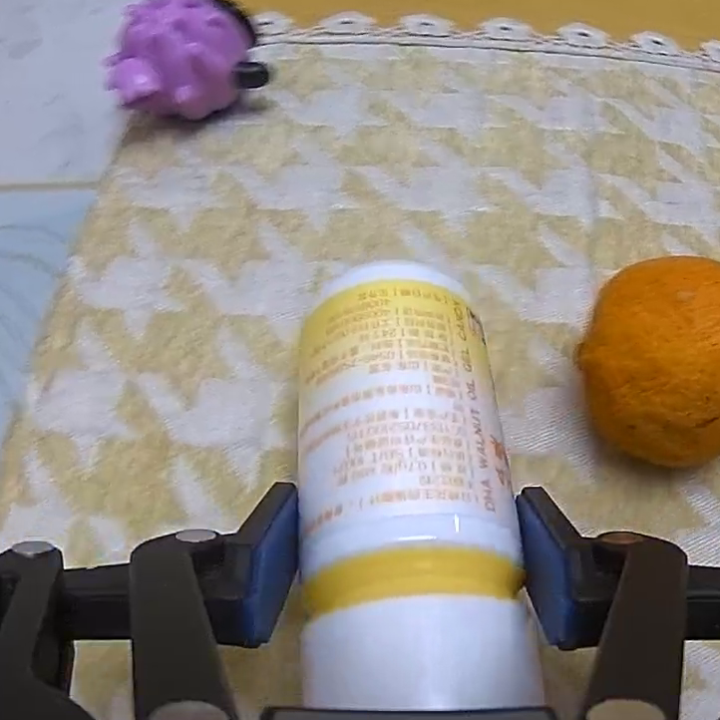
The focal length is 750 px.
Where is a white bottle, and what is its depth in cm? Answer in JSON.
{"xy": [404, 456], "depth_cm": 13.5}
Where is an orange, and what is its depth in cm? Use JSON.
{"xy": [684, 361], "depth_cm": 16.1}
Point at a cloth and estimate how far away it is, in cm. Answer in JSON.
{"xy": [614, 137], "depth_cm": 26.9}
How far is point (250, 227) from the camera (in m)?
0.237
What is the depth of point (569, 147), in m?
0.264
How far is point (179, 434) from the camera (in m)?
0.193
